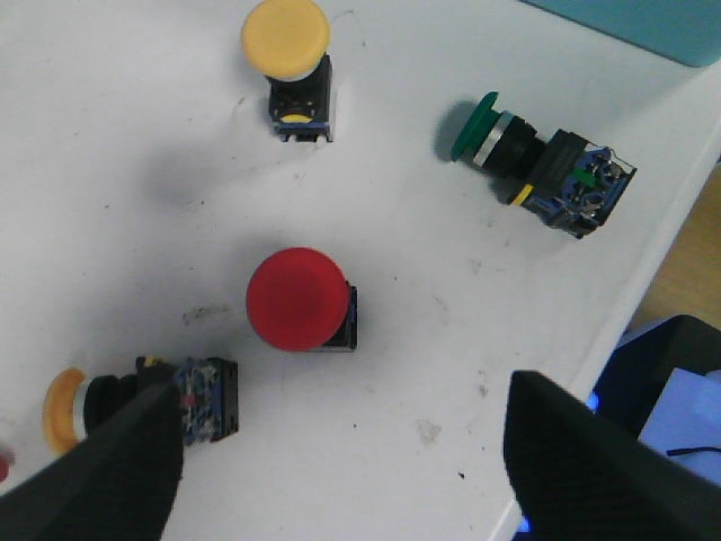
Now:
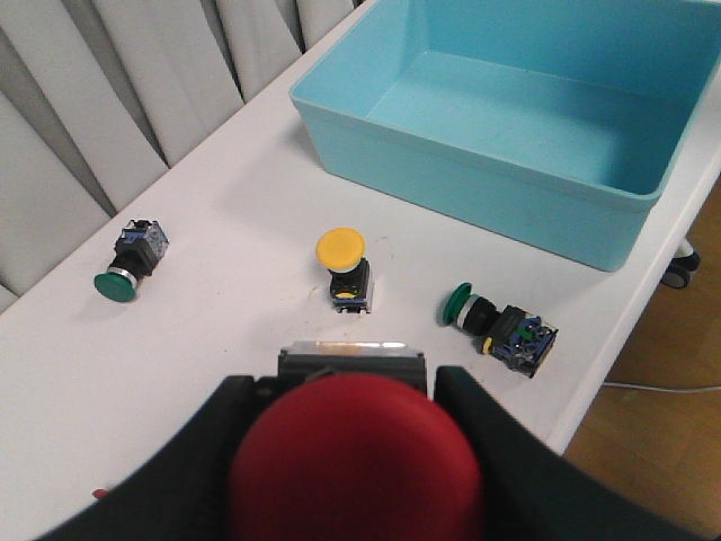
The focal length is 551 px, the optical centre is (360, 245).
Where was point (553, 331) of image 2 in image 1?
[629, 173]
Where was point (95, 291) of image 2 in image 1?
out of view
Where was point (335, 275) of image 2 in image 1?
[277, 85]
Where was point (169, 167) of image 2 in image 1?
out of view
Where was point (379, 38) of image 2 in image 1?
out of view
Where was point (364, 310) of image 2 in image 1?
[324, 137]
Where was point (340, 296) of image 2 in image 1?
[288, 121]
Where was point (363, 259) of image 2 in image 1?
[325, 57]
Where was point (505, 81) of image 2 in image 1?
out of view
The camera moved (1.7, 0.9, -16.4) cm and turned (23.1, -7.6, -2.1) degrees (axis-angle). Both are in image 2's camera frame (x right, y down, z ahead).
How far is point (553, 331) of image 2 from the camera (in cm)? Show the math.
Match in image 1: (629, 173)
Lens distortion: small
Without the rotation = (629, 173) rotated by (-23.1, 7.6, 2.1) degrees = (737, 416)
Shift in x = 737 − 553 = 184 px
Pixels from centre = 737 − 360 = 377 px
Depth = (focal length × move right − pixels from centre × move ahead) / shift = (551 × 1.7 − 377 × (-16.4)) / 184 = (936.7 − (-6182.8)) / 184 = 7119.5 / 184 = 38.7 cm
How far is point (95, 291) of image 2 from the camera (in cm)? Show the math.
Match in image 1: out of view, so can't triangulate
Depth by eye ≈ 52.1 cm
